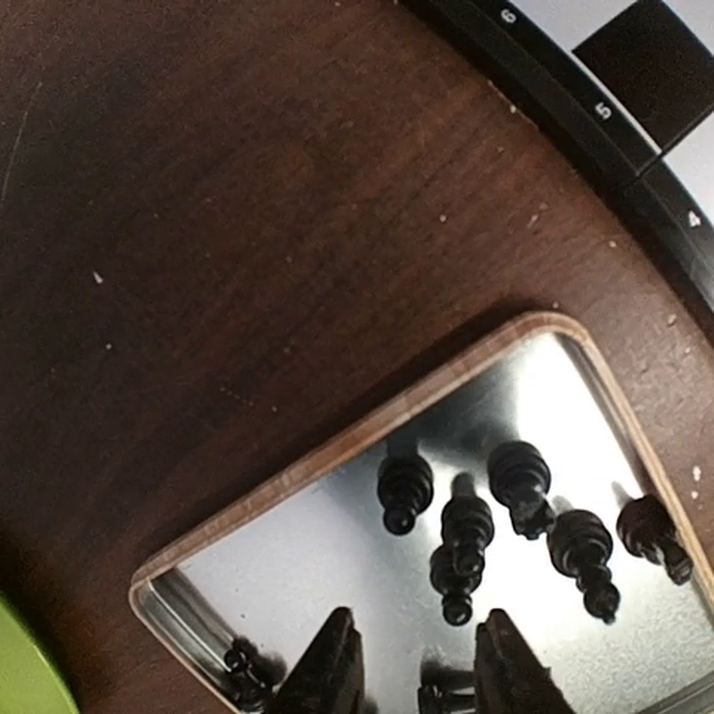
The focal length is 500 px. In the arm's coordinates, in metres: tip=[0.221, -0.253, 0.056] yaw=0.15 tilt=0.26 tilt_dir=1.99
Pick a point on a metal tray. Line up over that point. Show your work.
Metal tray: pixel (281, 580)
Spot straight below the gripper: (430, 526)
Offset right in the picture ≈ -0.048 m
Offset up in the picture ≈ -0.024 m
Picture right, in the arm's axes = (cos(yaw), sin(yaw)) = (cos(0.15), sin(0.15)) = (0.989, 0.149)
Picture up, in the arm's axes = (-sin(yaw), cos(yaw)) = (-0.149, 0.989)
Move = offset right × picture right + offset up × picture up = -0.048 × (0.989, 0.149) + (-0.024) × (-0.149, 0.989) = (-0.044, -0.031) m
Target = tip + move = (0.221, -0.253) + (-0.044, -0.031) = (0.177, -0.284) m
Distance to move = √((-0.044)² + (-0.031)²) = 0.054 m
Lined up already (within 0.02 m)? 0.054 ≥ 0.02, so no
